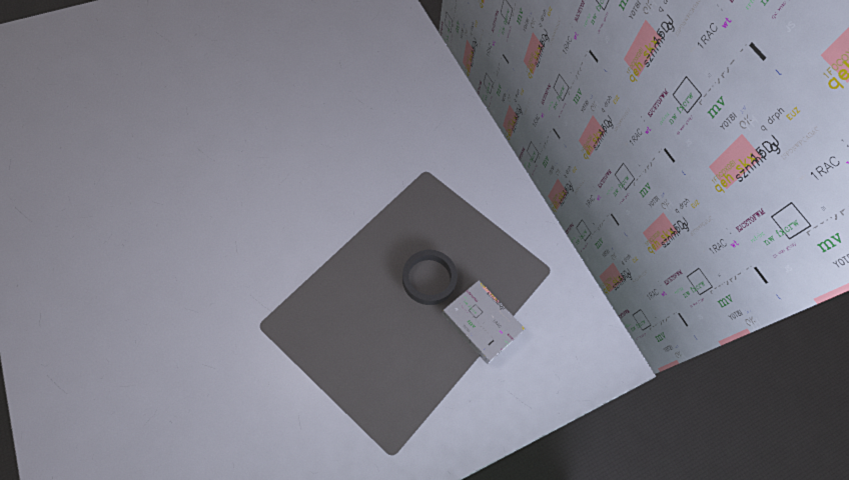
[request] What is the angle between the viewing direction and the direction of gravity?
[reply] 25 degrees.
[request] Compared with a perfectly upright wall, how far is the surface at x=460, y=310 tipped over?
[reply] 90 degrees.
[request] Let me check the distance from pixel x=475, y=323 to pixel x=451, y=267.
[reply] 4 inches.
